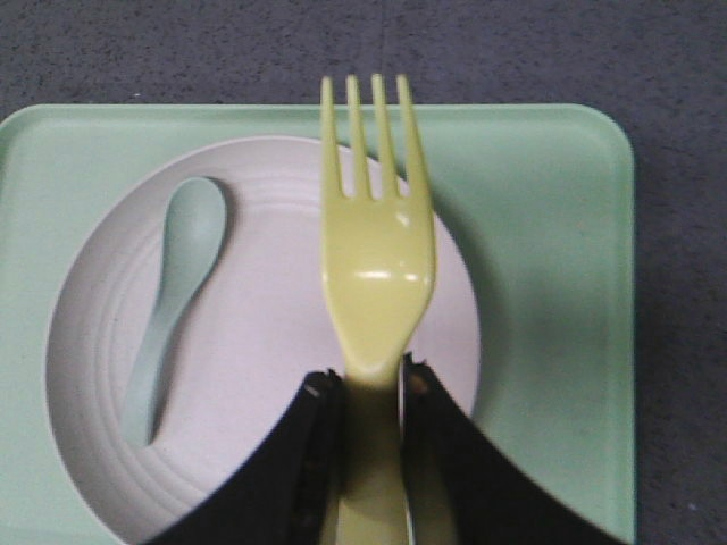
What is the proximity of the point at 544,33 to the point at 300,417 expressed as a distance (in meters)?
0.308

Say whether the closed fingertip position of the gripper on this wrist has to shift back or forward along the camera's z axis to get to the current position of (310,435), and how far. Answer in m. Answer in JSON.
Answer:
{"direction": "back", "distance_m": 0.030}

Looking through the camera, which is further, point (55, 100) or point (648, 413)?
point (55, 100)

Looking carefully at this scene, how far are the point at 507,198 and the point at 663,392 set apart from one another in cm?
12.6

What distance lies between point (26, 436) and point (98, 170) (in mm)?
159

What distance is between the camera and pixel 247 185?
1.082ft

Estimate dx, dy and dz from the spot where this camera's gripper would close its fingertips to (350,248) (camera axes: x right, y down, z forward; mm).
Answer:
(-5, -34, 2)

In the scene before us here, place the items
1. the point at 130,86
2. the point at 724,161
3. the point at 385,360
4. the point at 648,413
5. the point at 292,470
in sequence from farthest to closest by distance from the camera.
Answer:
the point at 130,86 → the point at 724,161 → the point at 648,413 → the point at 385,360 → the point at 292,470

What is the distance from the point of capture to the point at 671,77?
31.5 centimetres

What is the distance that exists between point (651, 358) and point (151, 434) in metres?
0.267

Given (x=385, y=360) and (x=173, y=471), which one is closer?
(x=385, y=360)

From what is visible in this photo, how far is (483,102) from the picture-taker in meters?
0.325

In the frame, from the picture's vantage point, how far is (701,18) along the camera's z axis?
0.320 metres

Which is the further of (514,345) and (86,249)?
(86,249)

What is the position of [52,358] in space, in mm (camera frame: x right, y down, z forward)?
(-162, 52, 298)

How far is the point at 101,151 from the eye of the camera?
0.346 metres

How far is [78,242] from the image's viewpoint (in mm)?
337

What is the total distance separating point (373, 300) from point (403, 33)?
0.271 metres

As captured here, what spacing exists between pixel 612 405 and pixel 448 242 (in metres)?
0.115

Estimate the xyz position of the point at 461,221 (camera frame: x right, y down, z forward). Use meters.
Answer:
(0.057, -0.021, 0.311)

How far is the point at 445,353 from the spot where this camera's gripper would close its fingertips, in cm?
18.3

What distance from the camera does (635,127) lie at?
312 mm

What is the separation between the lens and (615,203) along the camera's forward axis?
0.301 metres

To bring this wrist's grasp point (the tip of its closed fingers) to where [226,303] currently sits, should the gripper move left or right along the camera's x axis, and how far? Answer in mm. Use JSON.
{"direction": "left", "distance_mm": 79}

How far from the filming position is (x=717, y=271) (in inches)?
11.48

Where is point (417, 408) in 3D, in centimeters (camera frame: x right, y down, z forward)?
(1.0, 2.5, 9.5)

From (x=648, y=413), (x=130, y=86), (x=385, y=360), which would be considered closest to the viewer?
(x=385, y=360)
